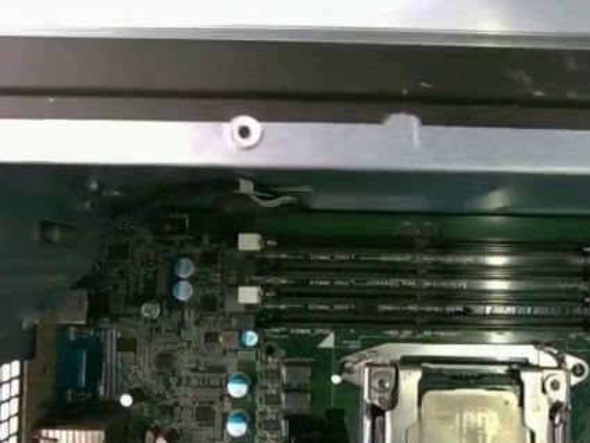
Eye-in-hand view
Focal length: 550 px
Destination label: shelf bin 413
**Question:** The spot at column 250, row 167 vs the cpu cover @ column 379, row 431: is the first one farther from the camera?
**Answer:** No

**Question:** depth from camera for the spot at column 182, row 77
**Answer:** About 8.0 cm

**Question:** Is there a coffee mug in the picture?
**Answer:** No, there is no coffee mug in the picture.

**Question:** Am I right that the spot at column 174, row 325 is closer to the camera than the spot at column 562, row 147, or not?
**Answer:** No

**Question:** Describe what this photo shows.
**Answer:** It shows the inside of a metal computer case, with a green circuit board that has long dark memory slots, small round blue-and-silver capacitors and a processor in a metal frame.

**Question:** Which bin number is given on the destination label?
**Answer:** The destination label gives bin 413.

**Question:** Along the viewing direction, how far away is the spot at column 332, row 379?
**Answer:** About 22.3 cm

